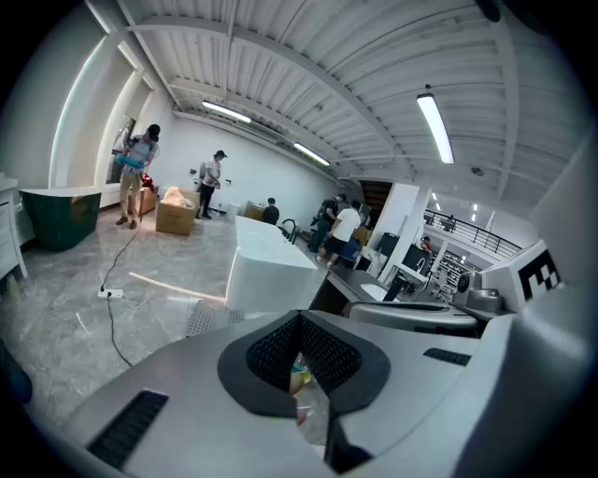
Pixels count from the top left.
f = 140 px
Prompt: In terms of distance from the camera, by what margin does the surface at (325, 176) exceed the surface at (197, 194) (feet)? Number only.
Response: 9.6

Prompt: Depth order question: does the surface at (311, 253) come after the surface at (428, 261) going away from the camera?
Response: Yes

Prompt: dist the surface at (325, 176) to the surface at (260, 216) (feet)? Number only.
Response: 10.2

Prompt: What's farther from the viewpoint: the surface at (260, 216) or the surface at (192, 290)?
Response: surface at (260, 216)

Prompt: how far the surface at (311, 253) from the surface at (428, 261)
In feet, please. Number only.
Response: 9.1

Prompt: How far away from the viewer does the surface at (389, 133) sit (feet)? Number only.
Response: 6.2

